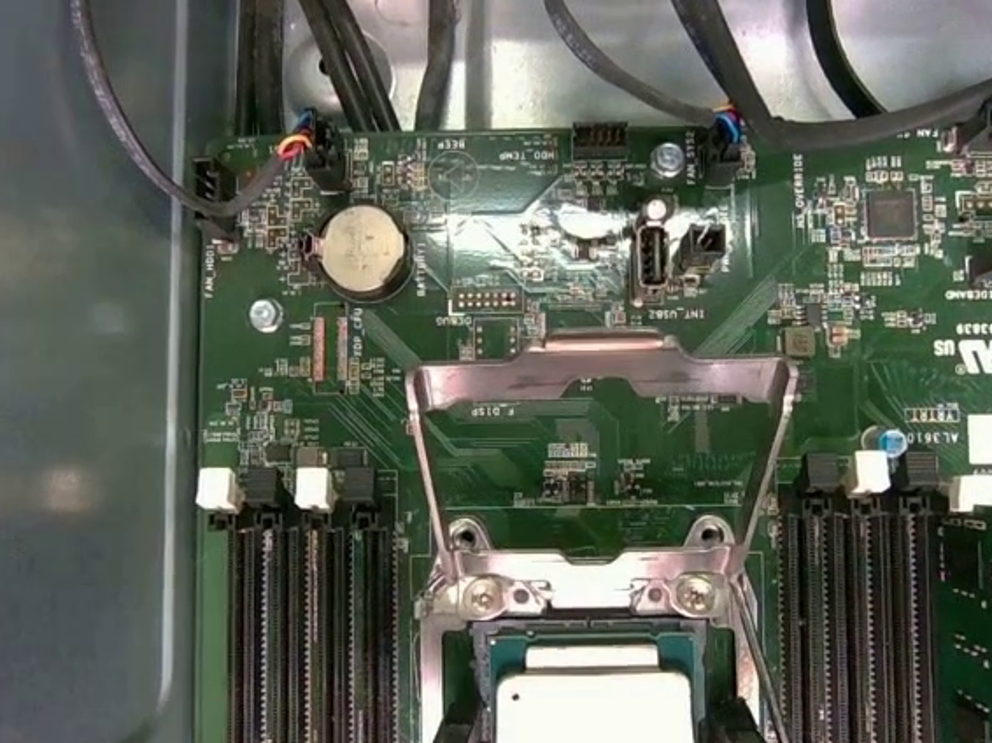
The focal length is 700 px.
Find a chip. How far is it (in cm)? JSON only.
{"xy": [891, 209], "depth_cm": 16.1}
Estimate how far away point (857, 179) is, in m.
0.16
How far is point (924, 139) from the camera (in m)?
0.16
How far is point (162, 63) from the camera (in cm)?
15.2
